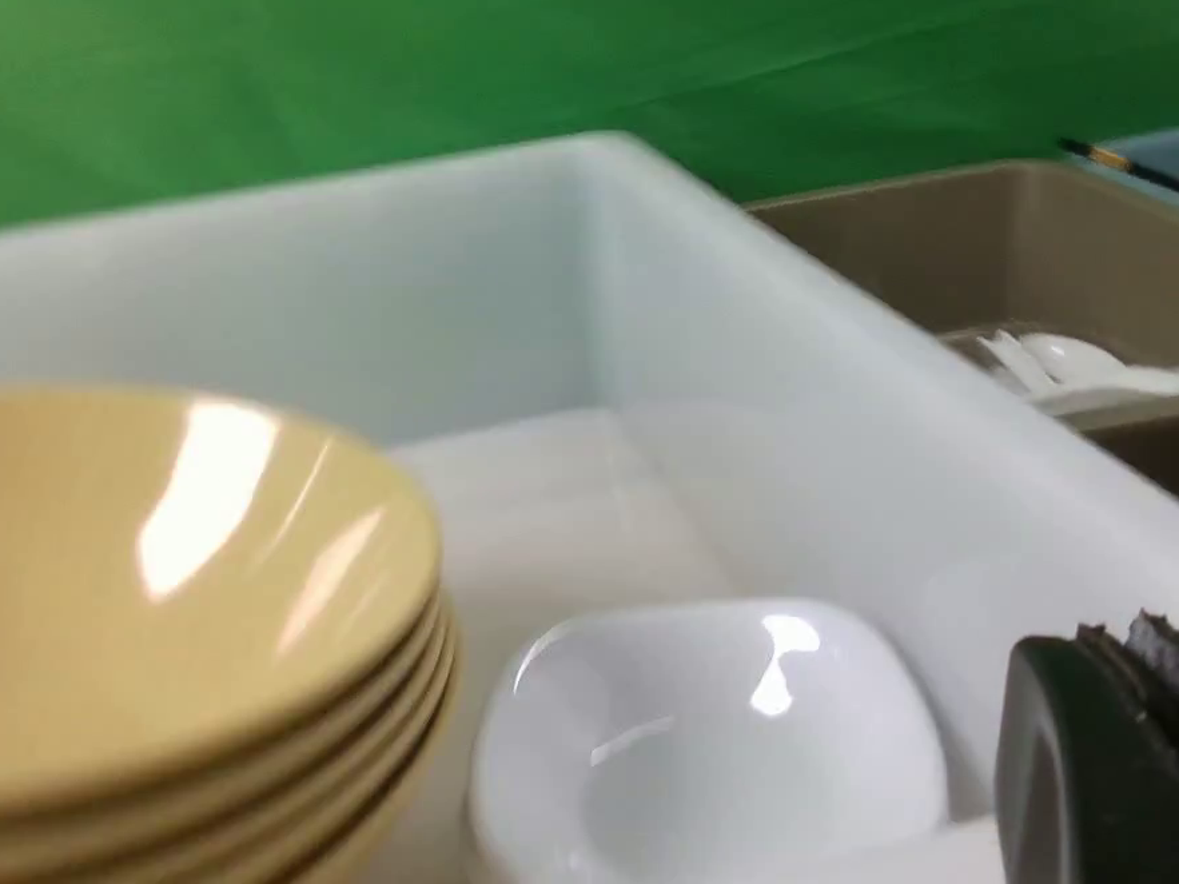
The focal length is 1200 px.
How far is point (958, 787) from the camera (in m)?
0.350
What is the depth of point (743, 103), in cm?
64.5
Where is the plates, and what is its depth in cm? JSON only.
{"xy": [715, 724], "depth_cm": 37.0}
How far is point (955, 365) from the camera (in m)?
0.340
